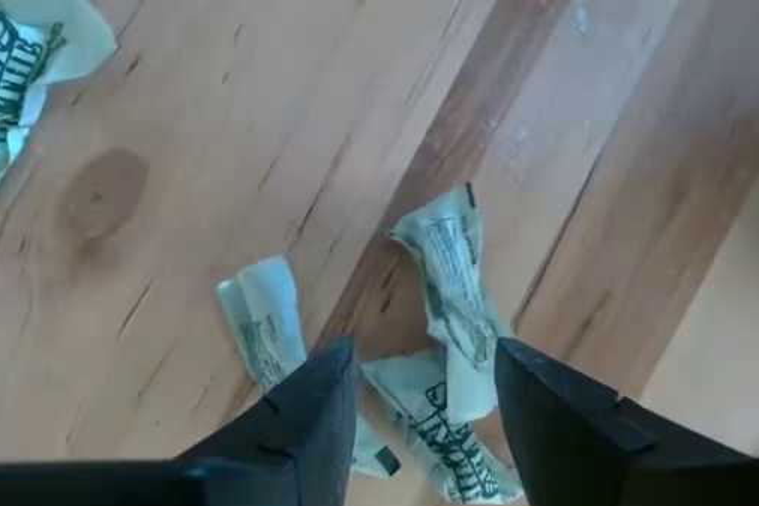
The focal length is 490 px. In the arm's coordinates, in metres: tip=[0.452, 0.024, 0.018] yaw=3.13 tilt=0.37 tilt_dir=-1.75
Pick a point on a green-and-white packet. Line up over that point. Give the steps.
Green-and-white packet: at (39, 42)
Where the gripper would land: (415, 341)
Error right in the image: about -0.087 m
Error up in the image: about 0.069 m
Image right, in the arm's axes = (cos(yaw), sin(yaw)) = (cos(3.13), sin(3.13)) = (-1.000, 0.012)
Image up, in the arm's axes = (-sin(yaw), cos(yaw)) = (-0.012, -1.000)
Move = error right * image right + error up * image up = -0.087 * (-1.000, 0.012) + 0.069 * (-0.012, -1.000) = (0.086, -0.070) m
New position = tip + move = (0.452, 0.024) + (0.086, -0.070) = (0.538, -0.046) m
Length of the move = sqrt(0.086^2 + (-0.070)^2) = 0.111 m
Lined up to begin with (within 0.02 m)? 0.111 >= 0.02, so no
